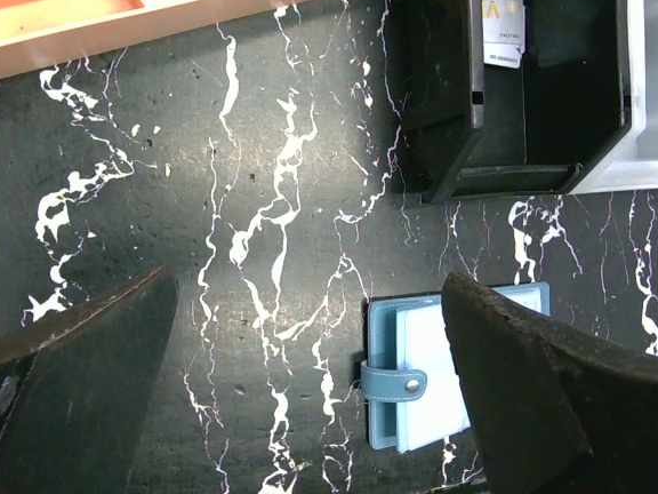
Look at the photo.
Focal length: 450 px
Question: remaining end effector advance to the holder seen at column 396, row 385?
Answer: The holder seen at column 396, row 385: 2.3 centimeters.

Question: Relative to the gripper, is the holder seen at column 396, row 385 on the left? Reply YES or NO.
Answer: NO

